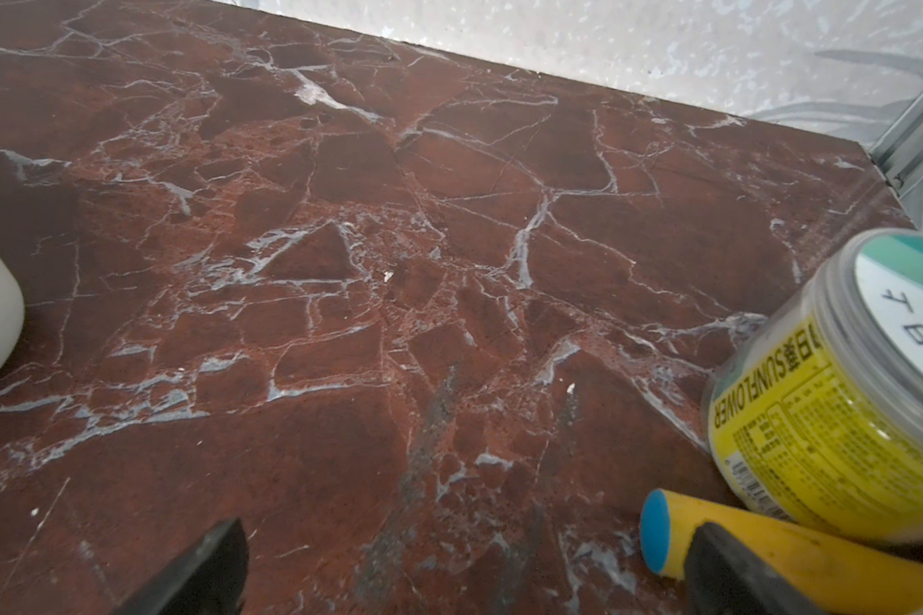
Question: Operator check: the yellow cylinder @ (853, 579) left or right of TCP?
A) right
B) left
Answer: A)

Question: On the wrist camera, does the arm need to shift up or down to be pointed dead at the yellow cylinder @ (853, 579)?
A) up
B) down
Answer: B)

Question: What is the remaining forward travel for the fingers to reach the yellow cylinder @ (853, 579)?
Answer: 0.027 metres.

